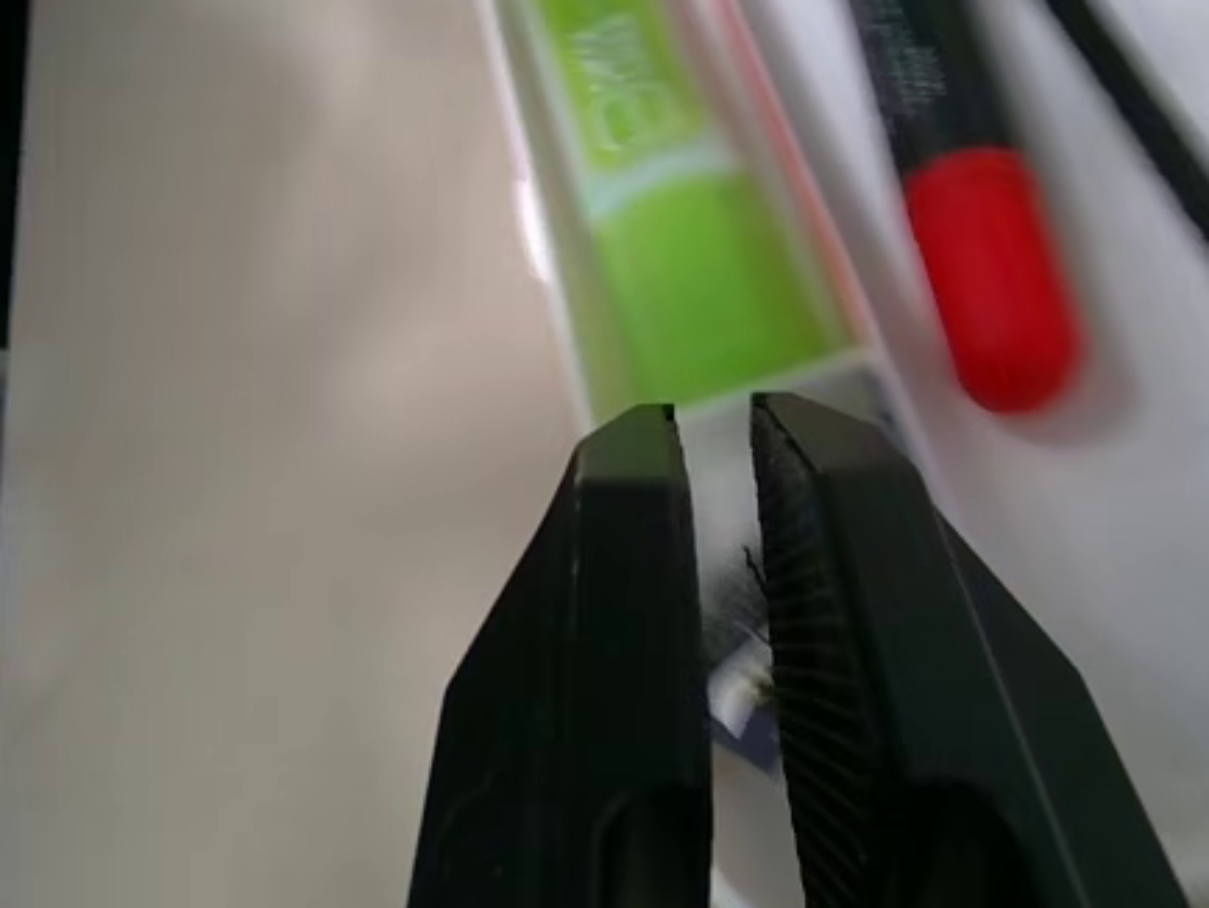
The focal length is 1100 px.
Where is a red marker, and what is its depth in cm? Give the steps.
Position in the image: (1009, 321)
Endpoints: (879, 99), (988, 65)
Size in pixels = sqrt((988 - 879)^2 + (99 - 65)^2) = 114 px
Actual size: about 1.4 cm
Depth = focal length * actual size / size in pixels = 1100 * 1.4 / 114 = 13.5 cm
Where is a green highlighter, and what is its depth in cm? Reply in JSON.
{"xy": [720, 307], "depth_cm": 13.5}
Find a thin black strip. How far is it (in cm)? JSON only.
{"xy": [1146, 112], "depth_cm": 14.1}
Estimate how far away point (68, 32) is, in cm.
22.9
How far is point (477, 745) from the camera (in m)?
0.062
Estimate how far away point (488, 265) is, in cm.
16.6
